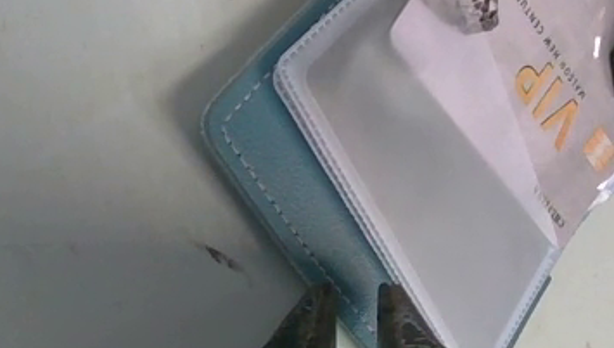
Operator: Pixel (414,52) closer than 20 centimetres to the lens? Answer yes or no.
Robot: Yes.
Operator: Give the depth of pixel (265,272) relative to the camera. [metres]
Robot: 0.144 metres.
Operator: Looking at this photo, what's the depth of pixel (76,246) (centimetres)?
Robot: 12.2 centimetres.
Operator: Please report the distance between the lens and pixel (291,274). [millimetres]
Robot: 148 millimetres.
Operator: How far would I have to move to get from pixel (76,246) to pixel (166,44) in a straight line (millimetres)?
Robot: 38 millimetres.
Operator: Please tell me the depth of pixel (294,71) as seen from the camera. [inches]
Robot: 5.4 inches.
